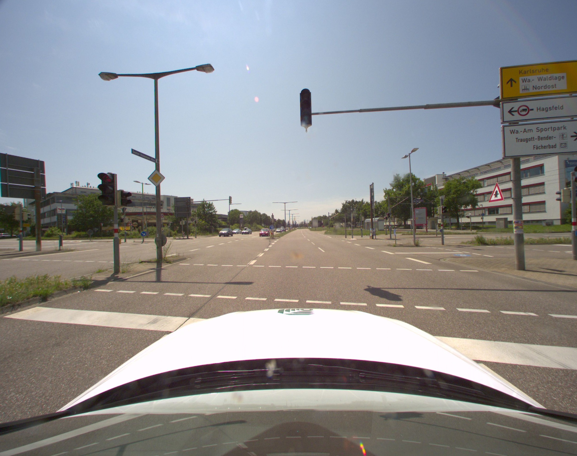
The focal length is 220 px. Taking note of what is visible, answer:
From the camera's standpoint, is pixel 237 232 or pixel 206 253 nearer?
pixel 206 253

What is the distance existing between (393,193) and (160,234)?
58566mm

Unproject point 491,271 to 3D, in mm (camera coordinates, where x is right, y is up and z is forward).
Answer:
(6530, -1460, 7093)

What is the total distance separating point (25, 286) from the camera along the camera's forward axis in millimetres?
4541

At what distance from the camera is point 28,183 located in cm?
1572

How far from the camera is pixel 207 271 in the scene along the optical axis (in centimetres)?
791

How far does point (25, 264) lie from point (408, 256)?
17981mm

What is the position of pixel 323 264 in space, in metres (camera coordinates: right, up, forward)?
(1.26, -1.52, 8.90)

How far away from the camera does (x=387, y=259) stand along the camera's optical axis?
10179 millimetres

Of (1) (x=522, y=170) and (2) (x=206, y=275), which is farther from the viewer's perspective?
(1) (x=522, y=170)

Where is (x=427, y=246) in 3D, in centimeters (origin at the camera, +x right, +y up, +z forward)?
(1008, -143, 1613)

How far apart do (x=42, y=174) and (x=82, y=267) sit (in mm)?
13750

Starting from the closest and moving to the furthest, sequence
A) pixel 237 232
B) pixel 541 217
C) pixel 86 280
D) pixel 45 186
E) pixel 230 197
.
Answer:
1. pixel 86 280
2. pixel 45 186
3. pixel 230 197
4. pixel 541 217
5. pixel 237 232

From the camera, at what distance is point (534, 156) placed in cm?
853

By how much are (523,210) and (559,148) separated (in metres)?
48.5

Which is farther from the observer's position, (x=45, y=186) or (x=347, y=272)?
(x=45, y=186)

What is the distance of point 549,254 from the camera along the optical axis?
10218mm

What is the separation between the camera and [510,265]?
25.6 ft

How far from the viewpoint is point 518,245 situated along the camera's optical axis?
14114mm

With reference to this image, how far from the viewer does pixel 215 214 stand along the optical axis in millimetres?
61648

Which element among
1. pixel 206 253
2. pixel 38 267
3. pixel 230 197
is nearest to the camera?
pixel 38 267

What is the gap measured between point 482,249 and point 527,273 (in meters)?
7.86

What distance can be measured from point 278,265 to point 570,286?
8.23 metres
